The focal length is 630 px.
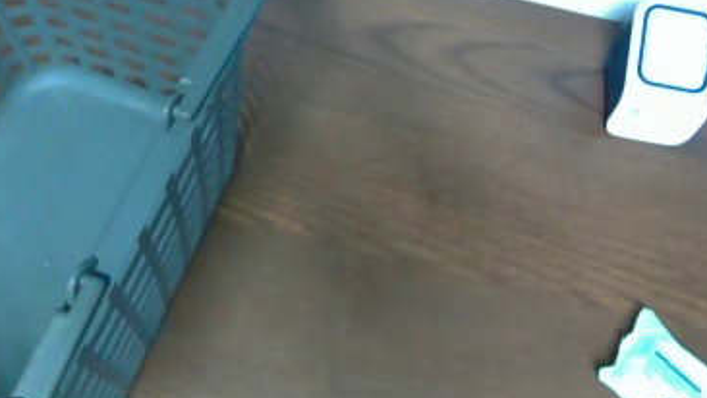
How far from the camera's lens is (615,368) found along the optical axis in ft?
1.811

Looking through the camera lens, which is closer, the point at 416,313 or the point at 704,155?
the point at 416,313

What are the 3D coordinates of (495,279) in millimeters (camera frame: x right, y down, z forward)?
(132, 75, 591)

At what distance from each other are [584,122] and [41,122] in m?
0.548

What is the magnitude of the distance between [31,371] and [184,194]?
0.502 ft

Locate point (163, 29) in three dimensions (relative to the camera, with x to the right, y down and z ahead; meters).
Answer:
(-0.153, -0.135, 0.501)

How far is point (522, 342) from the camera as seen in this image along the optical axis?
0.568 metres

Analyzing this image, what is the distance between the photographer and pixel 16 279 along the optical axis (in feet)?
1.725

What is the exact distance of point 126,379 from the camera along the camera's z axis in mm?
466

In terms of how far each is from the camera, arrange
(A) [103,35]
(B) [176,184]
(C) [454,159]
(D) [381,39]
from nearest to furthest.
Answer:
(B) [176,184], (A) [103,35], (C) [454,159], (D) [381,39]

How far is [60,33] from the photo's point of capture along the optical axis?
55.4 cm

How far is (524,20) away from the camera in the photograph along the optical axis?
28.63 inches

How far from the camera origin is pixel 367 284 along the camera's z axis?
0.576 meters

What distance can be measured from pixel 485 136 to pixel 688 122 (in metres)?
0.200

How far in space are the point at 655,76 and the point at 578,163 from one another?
0.109 meters

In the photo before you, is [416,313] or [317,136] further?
[317,136]

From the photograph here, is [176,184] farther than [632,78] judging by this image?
No

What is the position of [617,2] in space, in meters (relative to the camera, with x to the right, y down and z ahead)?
(0.296, -0.220, 0.718)

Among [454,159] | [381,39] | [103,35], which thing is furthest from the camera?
[381,39]

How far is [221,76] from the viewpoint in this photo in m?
0.333

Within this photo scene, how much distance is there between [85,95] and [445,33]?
38.6cm

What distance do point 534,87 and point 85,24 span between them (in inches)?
17.81

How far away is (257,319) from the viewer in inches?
21.77
